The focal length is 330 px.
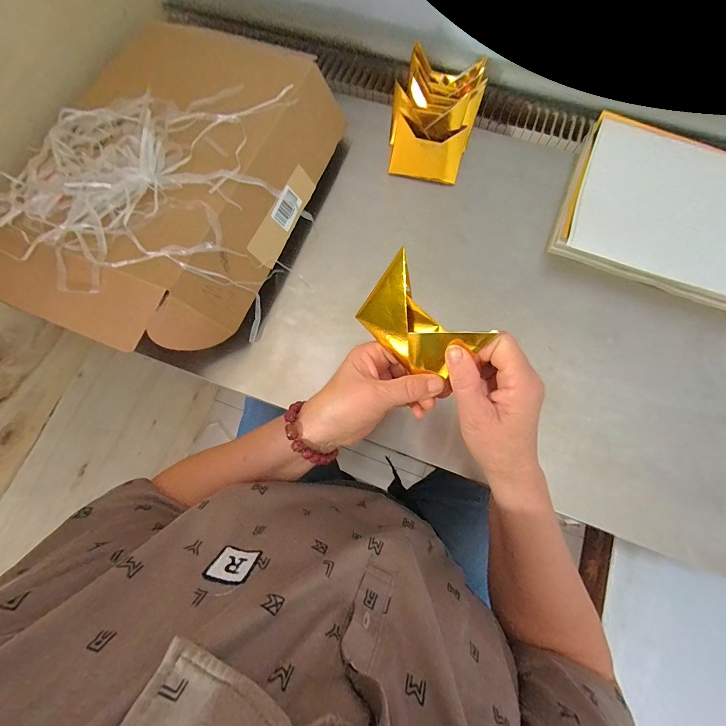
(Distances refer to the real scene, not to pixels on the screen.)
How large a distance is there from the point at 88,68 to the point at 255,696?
71.4cm

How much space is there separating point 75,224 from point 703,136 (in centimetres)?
91.4

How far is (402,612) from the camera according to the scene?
0.721 feet

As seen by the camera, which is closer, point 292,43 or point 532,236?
point 532,236

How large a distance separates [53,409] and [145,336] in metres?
0.392

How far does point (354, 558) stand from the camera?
0.778 feet

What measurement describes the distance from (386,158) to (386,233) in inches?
5.58

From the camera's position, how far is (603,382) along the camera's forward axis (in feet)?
1.253

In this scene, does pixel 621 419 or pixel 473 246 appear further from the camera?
pixel 473 246

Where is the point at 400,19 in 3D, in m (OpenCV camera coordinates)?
(0.056, -0.511, 0.486)

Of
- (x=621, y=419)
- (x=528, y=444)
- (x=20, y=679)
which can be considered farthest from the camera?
(x=621, y=419)

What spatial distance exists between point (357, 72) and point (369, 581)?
701 millimetres

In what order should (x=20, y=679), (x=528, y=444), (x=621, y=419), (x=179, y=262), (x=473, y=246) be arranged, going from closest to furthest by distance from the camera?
(x=20, y=679) → (x=528, y=444) → (x=179, y=262) → (x=621, y=419) → (x=473, y=246)

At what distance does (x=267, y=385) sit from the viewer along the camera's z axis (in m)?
0.392

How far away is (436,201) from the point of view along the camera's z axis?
459mm

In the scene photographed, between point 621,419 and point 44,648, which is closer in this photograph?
point 44,648

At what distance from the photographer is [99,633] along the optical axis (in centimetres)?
16.3

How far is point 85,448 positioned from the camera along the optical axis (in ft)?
2.169

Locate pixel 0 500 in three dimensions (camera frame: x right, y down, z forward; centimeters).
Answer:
(-57.8, 21.9, 52.1)

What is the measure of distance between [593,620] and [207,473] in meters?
0.363

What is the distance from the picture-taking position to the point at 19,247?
0.345 metres

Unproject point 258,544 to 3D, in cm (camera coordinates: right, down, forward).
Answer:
(-7.7, 13.3, 24.0)

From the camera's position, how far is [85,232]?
337 millimetres
